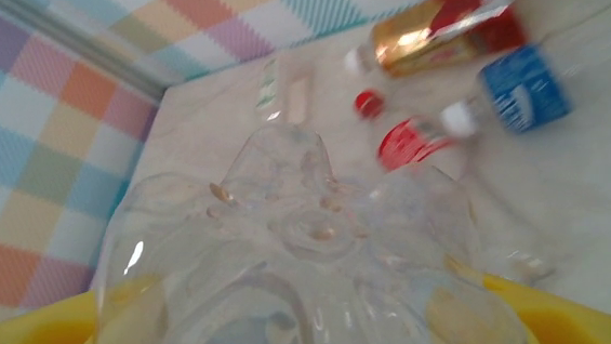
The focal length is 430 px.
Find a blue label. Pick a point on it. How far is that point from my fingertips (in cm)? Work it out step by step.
Where the fingertips would meet: pixel (298, 292), depth ~ 9.3 cm
Blue label: pixel (523, 88), depth ~ 31.7 cm
Forward = object depth - fingertip depth = 31.7 - 9.3 = 22.4 cm
Right of the fingertips ~ 17.3 cm
Down from the fingertips ~ -6.8 cm
Total distance = sqrt(forward**2 + right**2 + down**2) = sqrt(22.4**2 + 17.3**2 + (-6.8)**2) = 29.1 cm
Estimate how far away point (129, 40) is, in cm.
78.3
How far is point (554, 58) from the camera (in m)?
0.31
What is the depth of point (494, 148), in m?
0.37
